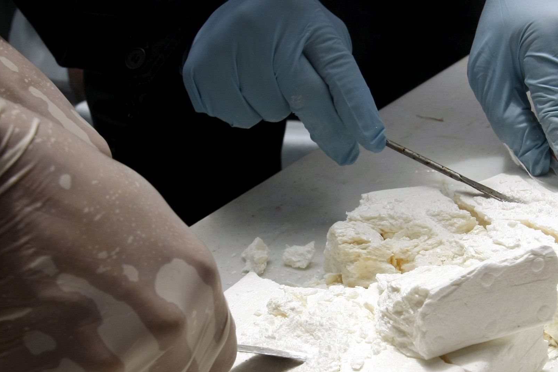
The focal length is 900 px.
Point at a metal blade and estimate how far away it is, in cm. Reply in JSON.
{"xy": [449, 171], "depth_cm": 51.8}
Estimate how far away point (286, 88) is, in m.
0.511
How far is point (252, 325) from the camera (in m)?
0.416
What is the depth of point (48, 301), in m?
0.303
